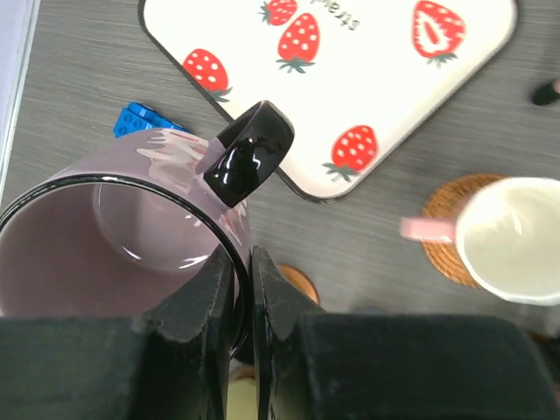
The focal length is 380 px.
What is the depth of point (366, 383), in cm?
3.1
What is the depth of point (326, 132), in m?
0.402
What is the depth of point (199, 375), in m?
0.064
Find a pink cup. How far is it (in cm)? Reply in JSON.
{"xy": [532, 238], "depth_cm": 24.5}
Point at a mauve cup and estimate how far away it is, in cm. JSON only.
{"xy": [108, 241], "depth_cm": 17.9}
